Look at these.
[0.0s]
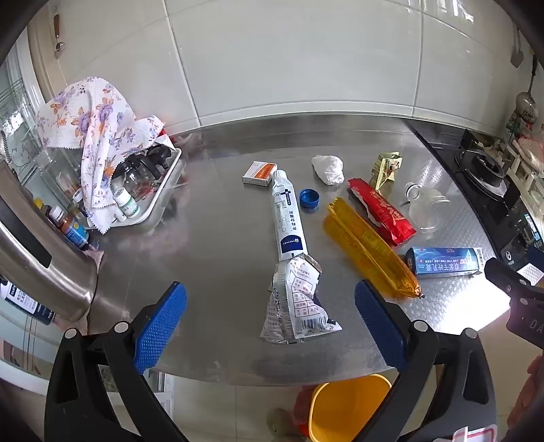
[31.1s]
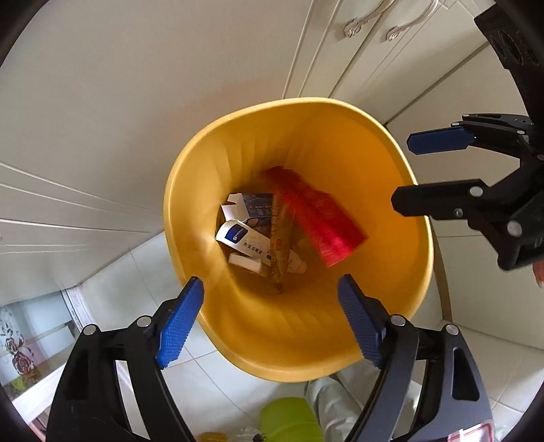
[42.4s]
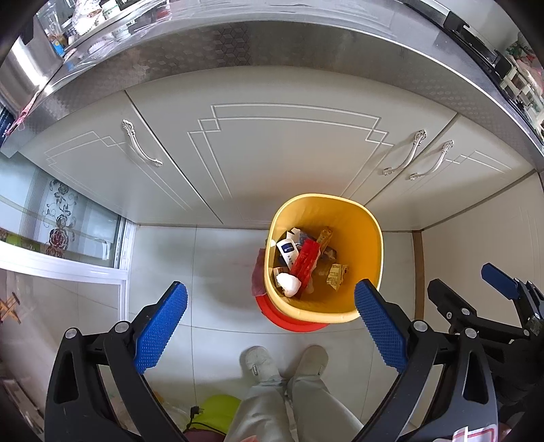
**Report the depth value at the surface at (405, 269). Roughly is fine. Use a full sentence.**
Along the camera's viewing axis, the surface at (405, 269) is 31 inches out.

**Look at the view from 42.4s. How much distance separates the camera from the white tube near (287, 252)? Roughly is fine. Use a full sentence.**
The white tube near (287, 252) lies at roughly 20 inches from the camera.

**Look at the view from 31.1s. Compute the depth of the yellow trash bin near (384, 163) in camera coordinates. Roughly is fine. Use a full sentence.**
Relative to the camera, the yellow trash bin near (384, 163) sits at a depth of 7 inches.

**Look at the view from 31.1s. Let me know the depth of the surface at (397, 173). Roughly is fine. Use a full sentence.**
From where the picture was taken, the surface at (397, 173) is about 7 inches away.

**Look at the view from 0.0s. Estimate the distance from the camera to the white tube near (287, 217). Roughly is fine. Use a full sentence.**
The camera is separated from the white tube near (287, 217) by 12 inches.

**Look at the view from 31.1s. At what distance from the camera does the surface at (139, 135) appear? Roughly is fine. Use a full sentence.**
The surface at (139, 135) sits 6 inches from the camera.

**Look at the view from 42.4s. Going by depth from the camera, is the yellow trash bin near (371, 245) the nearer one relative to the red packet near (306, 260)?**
Yes.

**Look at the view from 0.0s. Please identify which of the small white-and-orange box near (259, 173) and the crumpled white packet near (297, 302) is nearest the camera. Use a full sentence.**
In the comparison between the small white-and-orange box near (259, 173) and the crumpled white packet near (297, 302), the closer to the camera is the crumpled white packet.

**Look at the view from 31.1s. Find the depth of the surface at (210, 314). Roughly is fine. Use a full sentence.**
Judging by eye, the surface at (210, 314) is 5 inches from the camera.

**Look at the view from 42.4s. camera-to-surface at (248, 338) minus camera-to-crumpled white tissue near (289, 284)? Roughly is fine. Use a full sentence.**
Along the optical axis, the surface at (248, 338) is offset behind the crumpled white tissue near (289, 284) by 11 inches.

